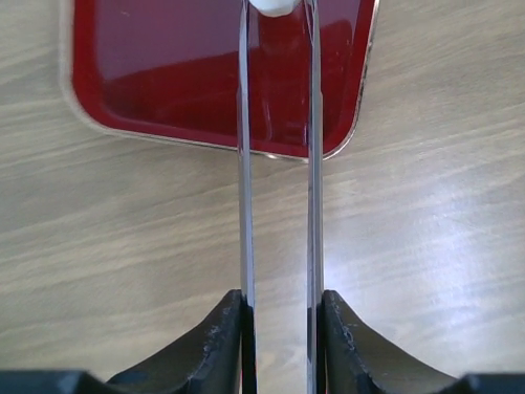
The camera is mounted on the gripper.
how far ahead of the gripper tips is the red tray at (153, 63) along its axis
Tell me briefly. Close to 15.8 cm.
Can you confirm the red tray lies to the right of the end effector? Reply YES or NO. NO
